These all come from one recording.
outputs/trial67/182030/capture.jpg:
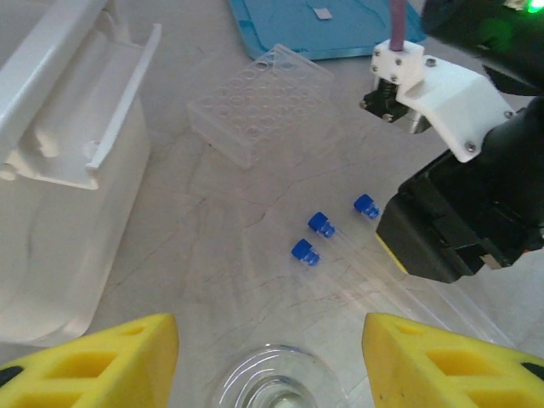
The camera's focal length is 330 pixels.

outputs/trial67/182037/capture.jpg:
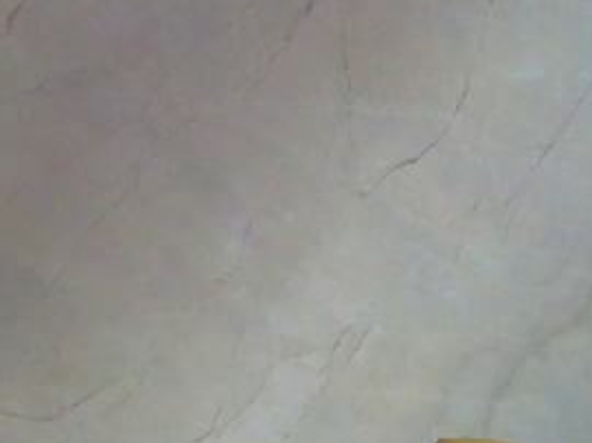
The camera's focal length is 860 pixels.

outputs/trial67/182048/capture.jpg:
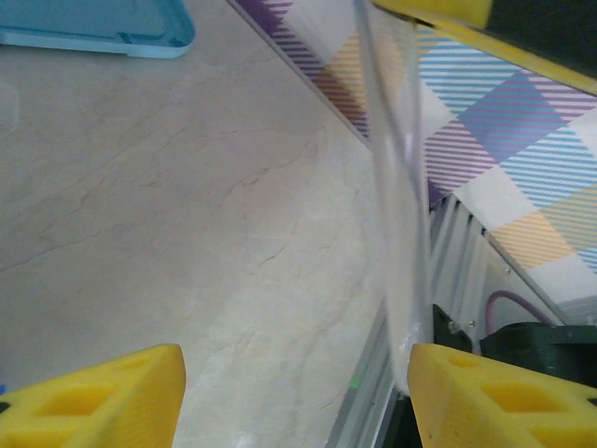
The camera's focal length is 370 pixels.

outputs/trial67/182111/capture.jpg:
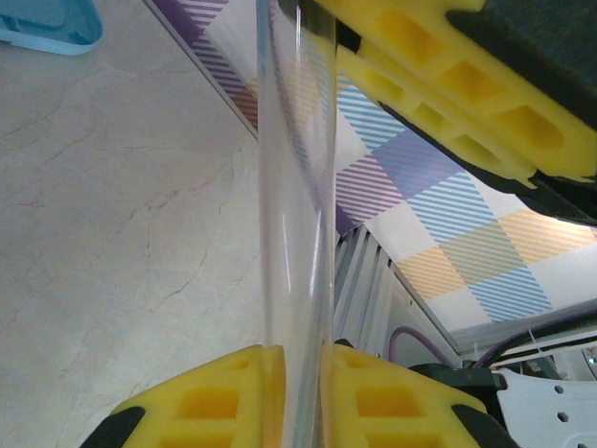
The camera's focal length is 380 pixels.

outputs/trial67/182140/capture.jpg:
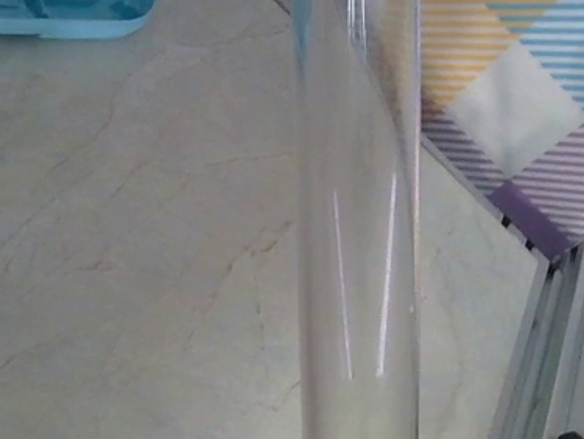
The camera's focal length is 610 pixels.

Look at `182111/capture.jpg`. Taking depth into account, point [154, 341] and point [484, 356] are 54 cm apart.
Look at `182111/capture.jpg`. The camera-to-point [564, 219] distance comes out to 8 cm.
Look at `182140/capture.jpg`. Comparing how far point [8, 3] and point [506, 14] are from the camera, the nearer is point [8, 3].
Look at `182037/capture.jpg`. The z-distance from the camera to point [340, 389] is 27 cm.
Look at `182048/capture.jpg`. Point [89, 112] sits 28 cm from the camera.
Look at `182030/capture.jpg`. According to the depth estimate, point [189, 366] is 22 cm from the camera.
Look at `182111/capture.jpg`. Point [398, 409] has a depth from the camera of 7 cm.
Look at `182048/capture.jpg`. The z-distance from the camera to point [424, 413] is 8 cm.
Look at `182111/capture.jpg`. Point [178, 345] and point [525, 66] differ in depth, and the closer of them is point [525, 66].
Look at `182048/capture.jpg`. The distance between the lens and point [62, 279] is 22 cm.
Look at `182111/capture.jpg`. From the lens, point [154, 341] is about 26 cm away.
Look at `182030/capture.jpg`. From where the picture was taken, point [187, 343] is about 23 cm away.
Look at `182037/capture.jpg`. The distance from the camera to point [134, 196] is 26 cm.
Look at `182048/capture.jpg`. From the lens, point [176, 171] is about 30 cm away.
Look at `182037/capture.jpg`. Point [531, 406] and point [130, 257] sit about 14 cm from each other.
